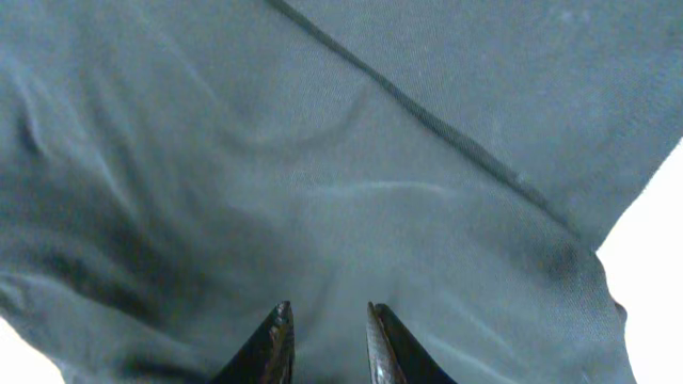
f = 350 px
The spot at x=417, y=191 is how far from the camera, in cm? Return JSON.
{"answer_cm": 16.6}

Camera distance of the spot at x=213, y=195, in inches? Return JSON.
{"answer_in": 8.0}

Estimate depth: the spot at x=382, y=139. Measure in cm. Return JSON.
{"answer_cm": 16.2}

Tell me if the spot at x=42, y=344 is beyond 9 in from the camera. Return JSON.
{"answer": true}

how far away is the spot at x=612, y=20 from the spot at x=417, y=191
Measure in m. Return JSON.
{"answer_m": 0.096}

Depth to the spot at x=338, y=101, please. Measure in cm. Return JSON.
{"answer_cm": 16.1}

